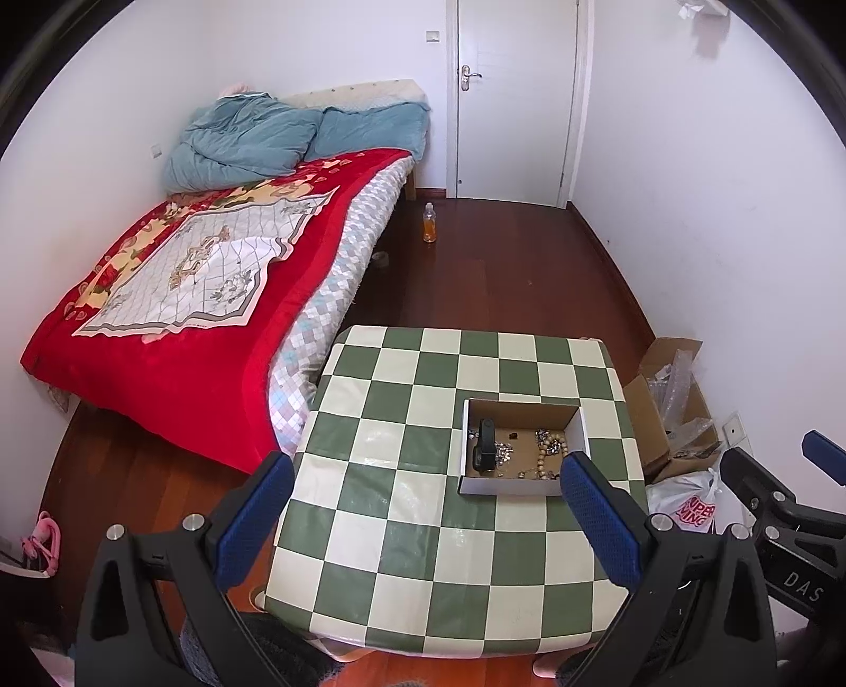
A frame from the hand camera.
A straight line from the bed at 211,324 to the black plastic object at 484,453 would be 59.8 cm long.
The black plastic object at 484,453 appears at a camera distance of 43.0 cm.
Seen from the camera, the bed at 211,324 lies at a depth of 58.5 cm.
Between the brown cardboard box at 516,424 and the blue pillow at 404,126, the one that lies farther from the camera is the blue pillow.
